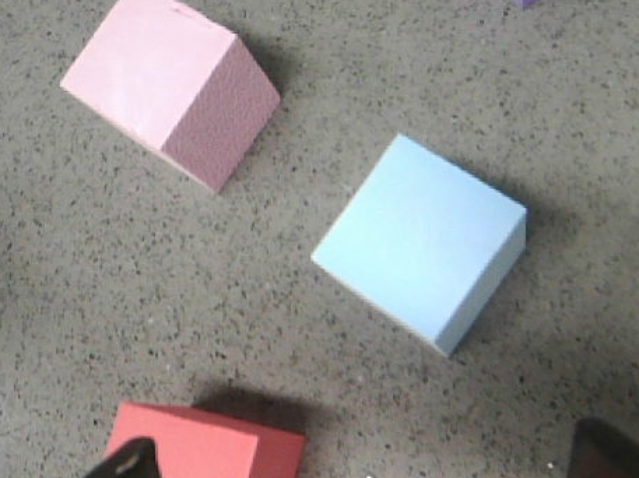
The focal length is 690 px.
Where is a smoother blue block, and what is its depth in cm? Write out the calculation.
Position in the image: (427, 239)
Endpoints: (379, 308), (470, 175)
Size in pixels = √((470 − 379)² + (308 − 175)²) = 161 px
Physical size ≈ 6.1 cm
Distance from the camera = focal length × physical size / size in pixels = 690 × 6.1 / 161 = 26.1 cm
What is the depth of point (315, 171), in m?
0.341
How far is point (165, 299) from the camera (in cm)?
34.5
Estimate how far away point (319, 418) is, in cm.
31.6
